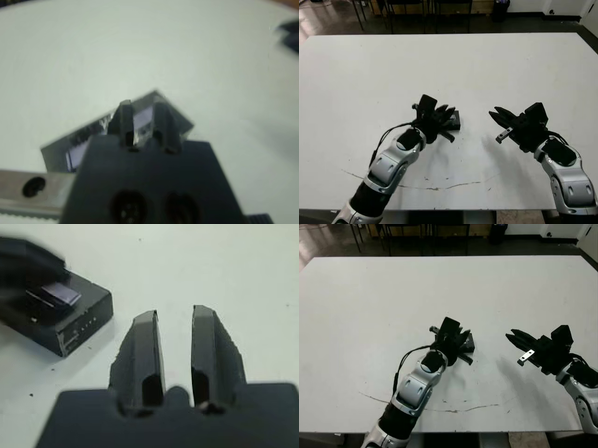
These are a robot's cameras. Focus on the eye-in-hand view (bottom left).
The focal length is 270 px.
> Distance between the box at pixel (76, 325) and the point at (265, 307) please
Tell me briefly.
It comes to 17.4 cm.
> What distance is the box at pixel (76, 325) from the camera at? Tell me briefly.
Estimated at 20.6 cm.
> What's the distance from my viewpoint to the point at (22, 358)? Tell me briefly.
20.5 cm, roughly.
